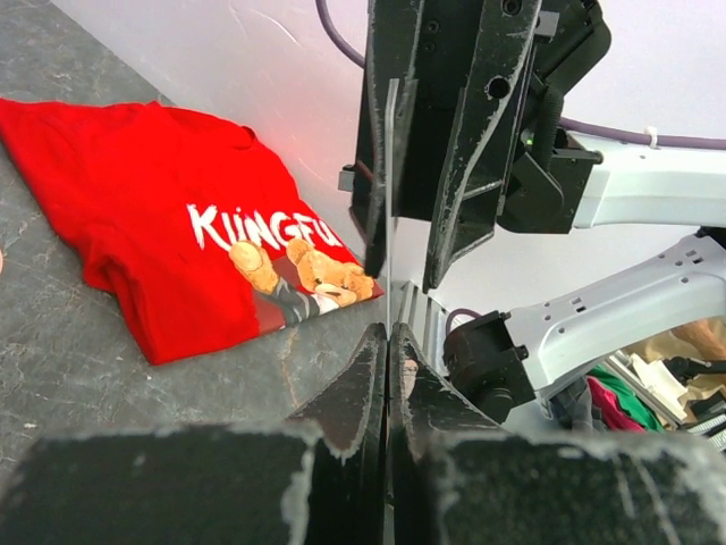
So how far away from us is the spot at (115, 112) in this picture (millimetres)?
Roughly 542 mm.
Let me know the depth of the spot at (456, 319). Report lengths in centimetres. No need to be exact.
The camera is 80 cm from the spot at (456, 319).
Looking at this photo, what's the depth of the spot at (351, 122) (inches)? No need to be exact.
Its depth is about 27 in.
